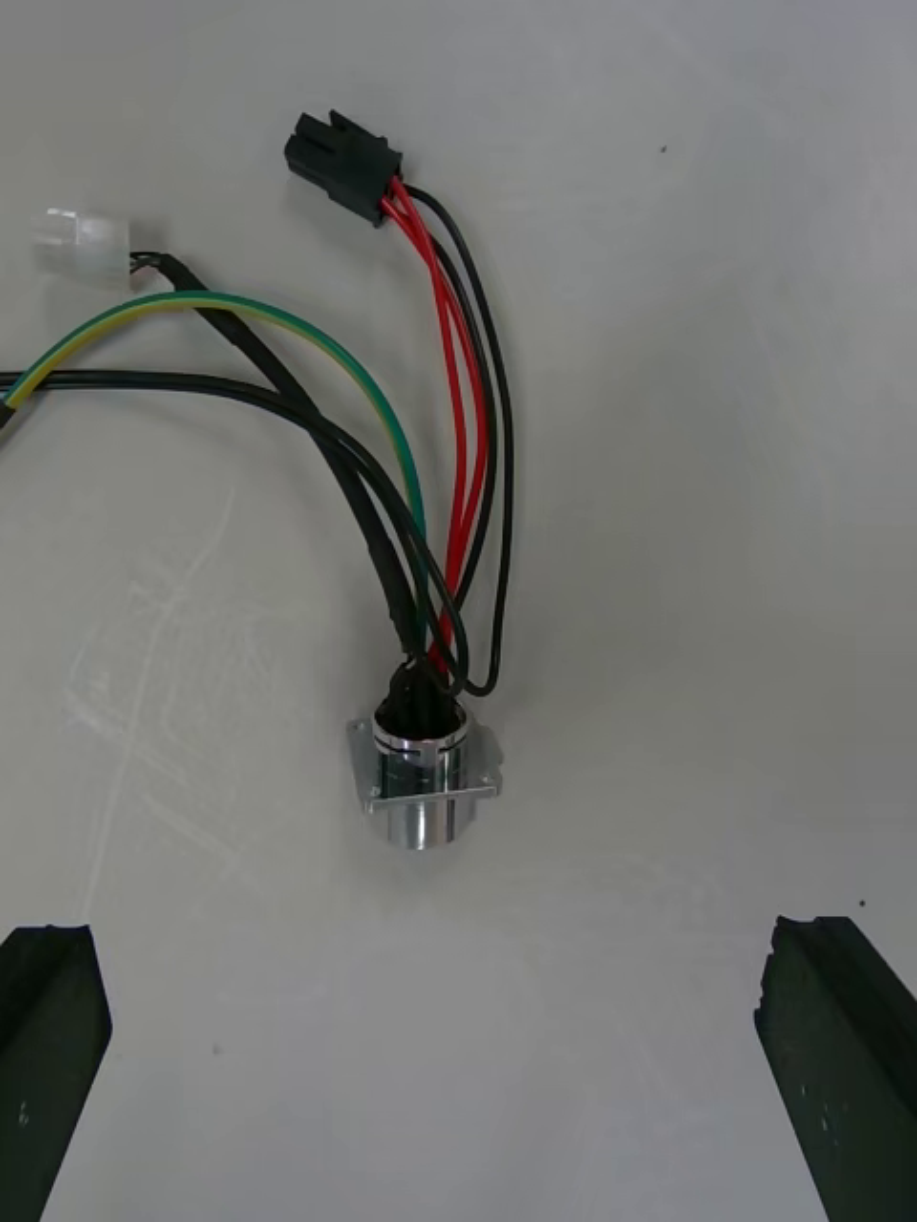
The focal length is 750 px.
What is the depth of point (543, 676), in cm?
18.5
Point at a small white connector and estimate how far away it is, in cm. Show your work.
Position in the image: (79, 241)
Opposite edges: (77, 280), (89, 214)
Apparent size = sqrt((89 - 77)**2 + (280 - 214)**2) = 67 px
Actual size ~ 1.5 cm
Distance = focal length * actual size / apparent size = 750 * 1.5 / 67 = 16.8 cm
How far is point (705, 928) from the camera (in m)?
0.194
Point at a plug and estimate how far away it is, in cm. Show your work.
Position in the image: (344, 163)
Opposite edges: (293, 132), (389, 188)
Apparent size = sqrt((389 - 293)**2 + (188 - 132)**2) = 111 px
Actual size ~ 2.4 cm
Distance = focal length * actual size / apparent size = 750 * 2.4 / 111 = 16.2 cm
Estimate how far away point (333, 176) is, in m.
0.163
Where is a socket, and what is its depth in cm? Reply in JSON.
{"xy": [430, 764], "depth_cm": 15.7}
